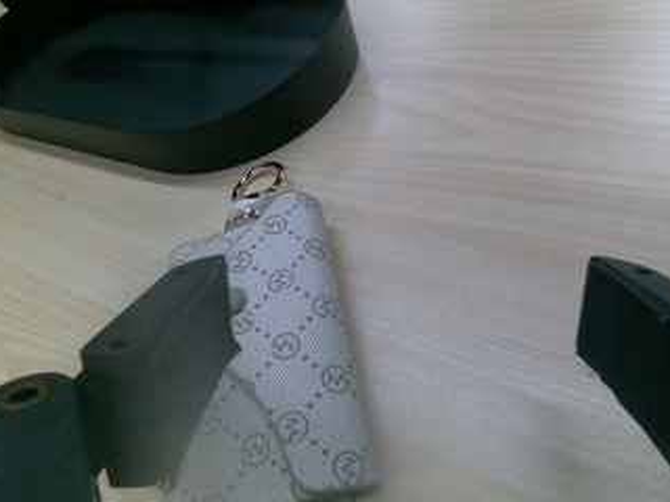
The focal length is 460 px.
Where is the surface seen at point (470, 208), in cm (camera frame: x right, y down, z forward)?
(5.4, -1.7, 17.9)

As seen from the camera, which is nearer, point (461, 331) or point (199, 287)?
point (199, 287)

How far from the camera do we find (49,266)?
0.750 ft

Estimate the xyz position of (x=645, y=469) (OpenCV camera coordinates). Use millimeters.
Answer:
(84, 59, 117)

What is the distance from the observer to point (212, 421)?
0.136 metres

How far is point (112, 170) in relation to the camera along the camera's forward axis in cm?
25.9

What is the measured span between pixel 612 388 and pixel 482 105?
157mm

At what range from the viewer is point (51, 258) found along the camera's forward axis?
23.2cm

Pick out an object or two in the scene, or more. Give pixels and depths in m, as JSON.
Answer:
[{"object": "patterned key pouch", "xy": [287, 346], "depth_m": 0.137}]

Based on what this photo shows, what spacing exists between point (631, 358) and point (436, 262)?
3.70 inches

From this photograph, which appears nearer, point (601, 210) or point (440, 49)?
point (601, 210)

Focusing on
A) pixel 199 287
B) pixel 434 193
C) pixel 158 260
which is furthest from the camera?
pixel 158 260

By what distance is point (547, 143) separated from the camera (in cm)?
18.6

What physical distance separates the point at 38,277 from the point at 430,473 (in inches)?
7.96

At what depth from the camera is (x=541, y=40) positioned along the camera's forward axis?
8.72 inches

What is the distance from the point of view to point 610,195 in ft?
0.537

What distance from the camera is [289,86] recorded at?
0.695 ft

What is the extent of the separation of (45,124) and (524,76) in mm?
260
